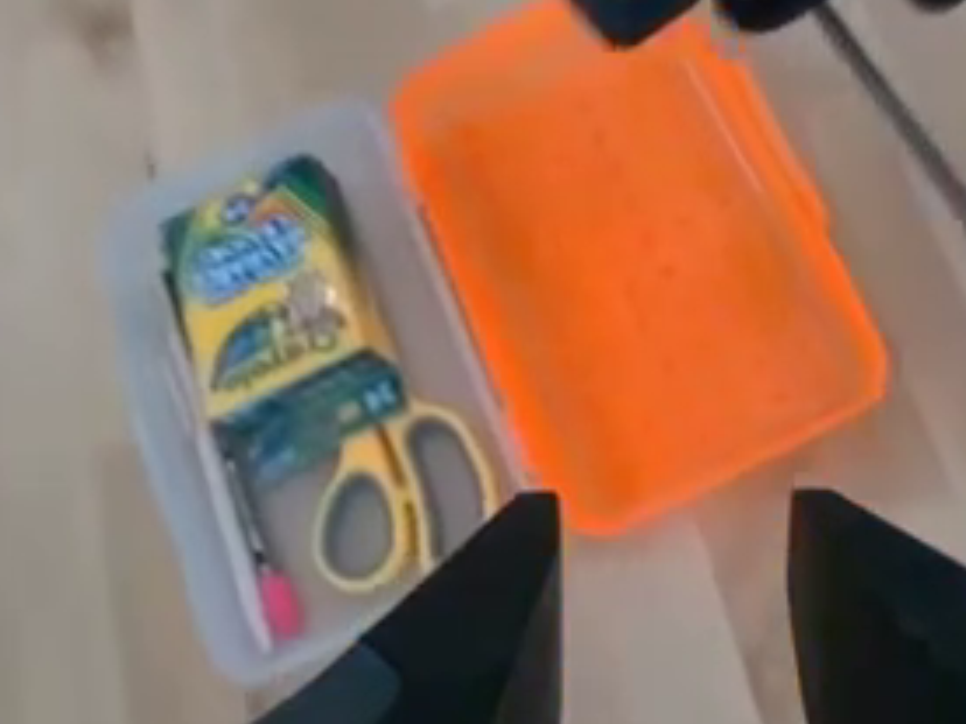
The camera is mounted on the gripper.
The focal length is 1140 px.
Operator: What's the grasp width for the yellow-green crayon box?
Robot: About 7.5 centimeters across.
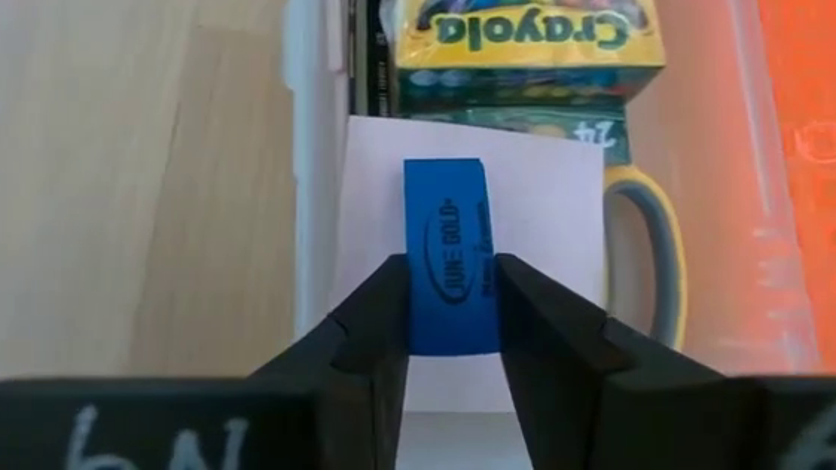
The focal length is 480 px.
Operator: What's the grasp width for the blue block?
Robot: About 1.9 centimeters across.
